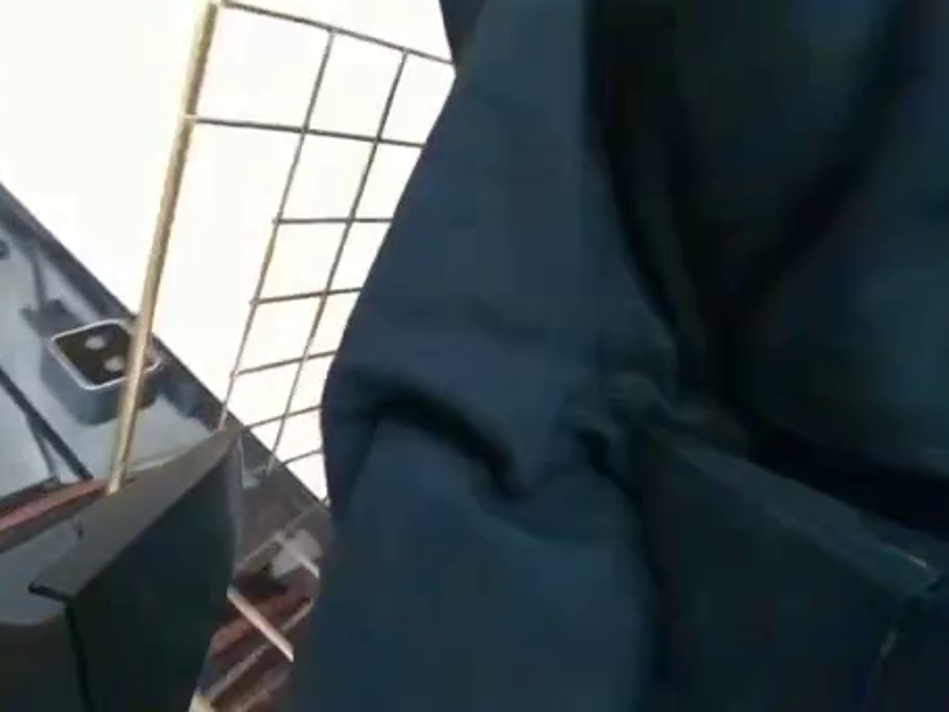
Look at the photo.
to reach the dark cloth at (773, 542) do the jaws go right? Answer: yes
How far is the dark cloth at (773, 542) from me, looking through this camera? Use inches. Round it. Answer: 3 inches
